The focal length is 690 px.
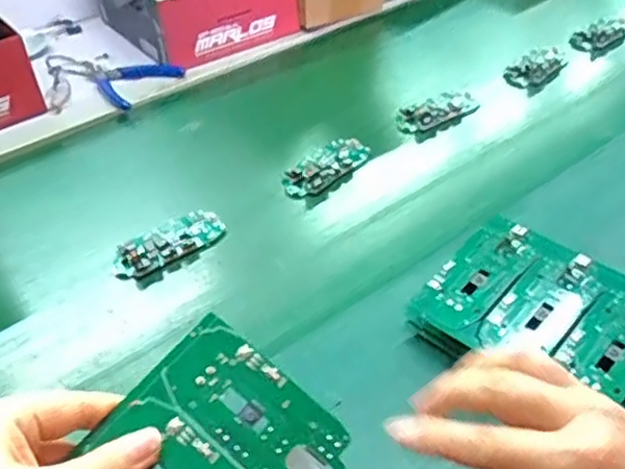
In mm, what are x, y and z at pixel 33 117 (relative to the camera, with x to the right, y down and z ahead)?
(-307, -129, 753)

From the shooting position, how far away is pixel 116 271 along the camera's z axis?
56.1 centimetres

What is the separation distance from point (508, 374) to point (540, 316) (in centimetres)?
16.3

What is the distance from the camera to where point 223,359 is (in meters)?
0.340

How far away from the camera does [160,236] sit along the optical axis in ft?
1.928

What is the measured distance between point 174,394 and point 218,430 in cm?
2.7

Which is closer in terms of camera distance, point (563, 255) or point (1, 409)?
point (1, 409)

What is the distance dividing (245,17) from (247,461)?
63.5 cm

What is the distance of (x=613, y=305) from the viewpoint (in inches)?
17.68

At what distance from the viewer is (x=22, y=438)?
282 mm

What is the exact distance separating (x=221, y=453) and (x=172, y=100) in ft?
1.889

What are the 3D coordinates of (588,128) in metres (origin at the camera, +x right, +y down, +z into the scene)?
(0.291, -0.112, 0.727)

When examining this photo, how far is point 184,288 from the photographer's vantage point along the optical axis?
548mm

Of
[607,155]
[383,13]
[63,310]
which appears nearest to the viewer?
[63,310]

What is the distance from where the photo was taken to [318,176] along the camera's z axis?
635mm

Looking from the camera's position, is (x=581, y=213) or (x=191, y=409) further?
(x=581, y=213)

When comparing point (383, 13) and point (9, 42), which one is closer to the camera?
point (9, 42)

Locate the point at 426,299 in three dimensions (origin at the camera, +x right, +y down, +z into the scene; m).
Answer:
(0.079, 0.045, 0.474)

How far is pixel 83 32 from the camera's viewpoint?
94.0 centimetres

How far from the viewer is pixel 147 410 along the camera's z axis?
0.324 meters

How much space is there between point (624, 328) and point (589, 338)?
0.024 m

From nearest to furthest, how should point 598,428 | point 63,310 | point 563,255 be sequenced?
point 598,428 → point 563,255 → point 63,310

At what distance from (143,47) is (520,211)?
20.82 inches
